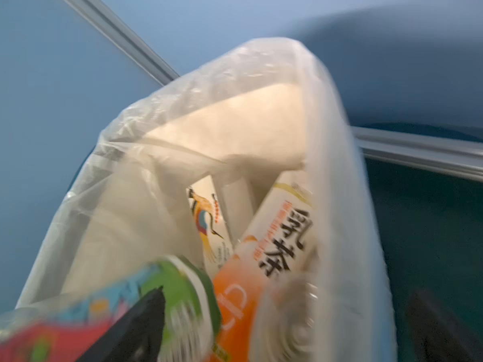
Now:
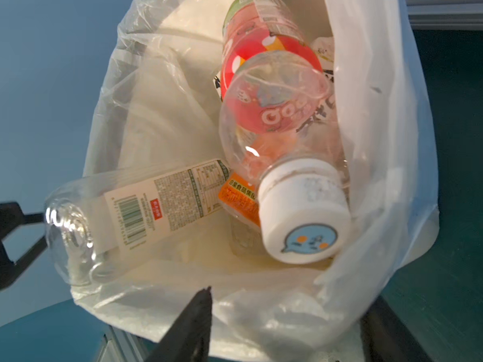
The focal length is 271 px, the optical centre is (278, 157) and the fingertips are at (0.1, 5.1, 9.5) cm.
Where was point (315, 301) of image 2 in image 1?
out of view
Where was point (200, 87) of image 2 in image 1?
[172, 192]
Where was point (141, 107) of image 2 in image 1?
[106, 213]
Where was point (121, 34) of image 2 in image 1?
[102, 141]
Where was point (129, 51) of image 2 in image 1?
[106, 157]
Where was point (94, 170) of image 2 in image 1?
[36, 290]
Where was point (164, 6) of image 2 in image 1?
[151, 122]
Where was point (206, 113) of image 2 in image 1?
[172, 218]
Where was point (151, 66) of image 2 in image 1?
[126, 171]
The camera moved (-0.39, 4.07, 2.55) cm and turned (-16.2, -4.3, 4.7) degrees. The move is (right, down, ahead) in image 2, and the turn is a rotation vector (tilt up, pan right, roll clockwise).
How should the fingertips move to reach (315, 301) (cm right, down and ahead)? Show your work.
Same point in image 1: out of view, so can't triangulate
Depth by eye ≈ 8.7 cm
Right of the camera ≈ 1.2 cm
Down from the camera ≈ 4.3 cm
From the fingertips = (right, down, depth) − fingertips = (1.2, 4.3, 8.7) − (0.1, 5.1, 9.5) = (1.1, -0.8, -0.8) cm
Between the fingers? maybe
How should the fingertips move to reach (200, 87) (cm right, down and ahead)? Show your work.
Same point in image 1: (172, 192)
Lens distortion: small, but non-square pixels can throw off triangulation
Depth by eye ≈ 27.9 cm
Right of the camera ≈ -8.1 cm
Down from the camera ≈ -6.7 cm
From the fingertips = (right, down, depth) − fingertips = (-8.1, -6.7, 27.9) − (0.1, 5.1, 9.5) = (-8.2, -11.8, 18.4) cm
Between the fingers? no
